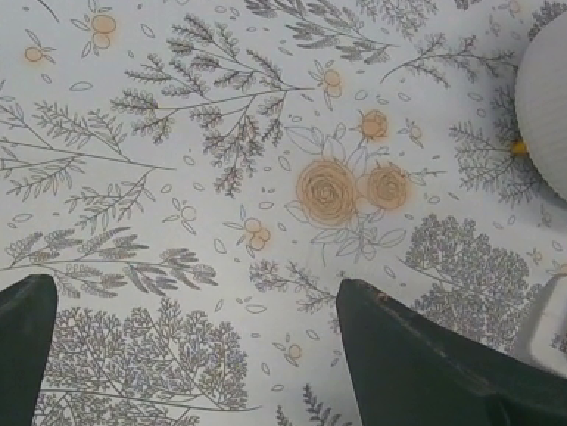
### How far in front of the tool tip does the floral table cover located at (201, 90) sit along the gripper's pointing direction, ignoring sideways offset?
About 0.182 meters along the axis.

